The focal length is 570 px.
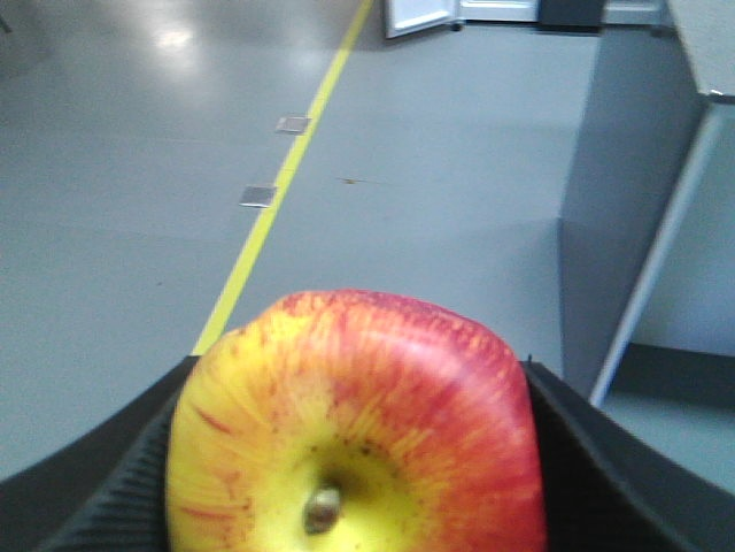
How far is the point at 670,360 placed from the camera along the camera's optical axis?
1.449 metres

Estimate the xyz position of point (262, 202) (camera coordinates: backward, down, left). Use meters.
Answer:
(-2.003, -0.193, 0.365)

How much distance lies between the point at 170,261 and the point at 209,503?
184.9 cm

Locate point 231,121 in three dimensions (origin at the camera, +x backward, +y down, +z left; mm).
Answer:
(-2386, -571, 563)

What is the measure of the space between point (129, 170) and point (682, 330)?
1.937 m

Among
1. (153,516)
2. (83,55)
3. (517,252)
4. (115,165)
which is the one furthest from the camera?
(83,55)

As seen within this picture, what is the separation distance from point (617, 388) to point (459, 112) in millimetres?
1298

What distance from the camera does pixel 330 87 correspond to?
251.1cm

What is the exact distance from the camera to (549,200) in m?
1.903

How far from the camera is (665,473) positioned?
81mm

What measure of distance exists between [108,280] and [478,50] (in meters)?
1.877

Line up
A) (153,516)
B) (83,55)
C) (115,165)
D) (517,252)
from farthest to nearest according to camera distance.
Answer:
(83,55) → (115,165) → (517,252) → (153,516)

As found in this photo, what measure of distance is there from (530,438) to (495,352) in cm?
1.6

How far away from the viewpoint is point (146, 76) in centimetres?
270.7

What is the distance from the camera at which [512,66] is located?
2518mm

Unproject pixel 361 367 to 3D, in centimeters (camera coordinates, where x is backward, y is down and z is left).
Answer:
(-9.4, 1.8, 0.1)

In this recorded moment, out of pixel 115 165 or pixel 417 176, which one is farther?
pixel 115 165

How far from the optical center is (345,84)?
2515 mm

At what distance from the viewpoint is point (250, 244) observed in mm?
1868

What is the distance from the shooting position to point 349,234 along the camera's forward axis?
6.115ft

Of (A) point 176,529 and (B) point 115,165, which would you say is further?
(B) point 115,165

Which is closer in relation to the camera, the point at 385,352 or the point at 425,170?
the point at 385,352

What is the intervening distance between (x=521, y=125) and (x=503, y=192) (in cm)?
40.8
